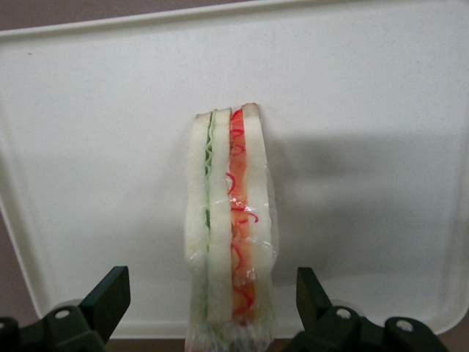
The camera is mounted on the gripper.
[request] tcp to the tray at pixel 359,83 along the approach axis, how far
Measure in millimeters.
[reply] About 46mm.
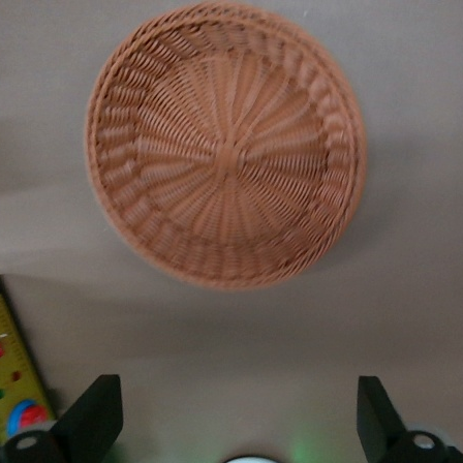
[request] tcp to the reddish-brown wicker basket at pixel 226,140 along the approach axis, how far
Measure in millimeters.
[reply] About 307mm.
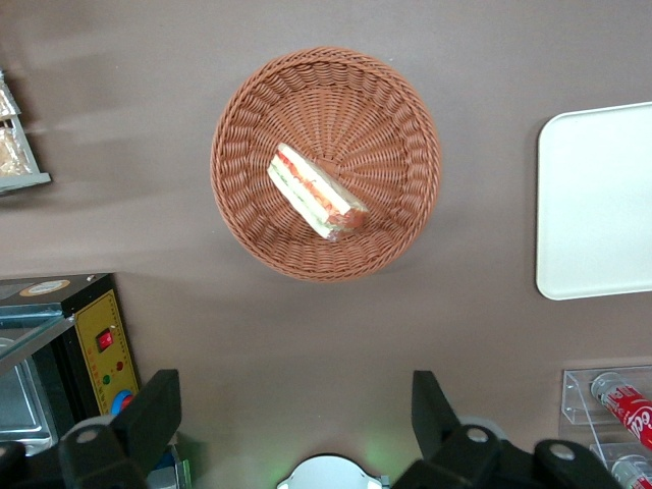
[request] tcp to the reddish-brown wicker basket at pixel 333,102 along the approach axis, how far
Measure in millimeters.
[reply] About 392mm.
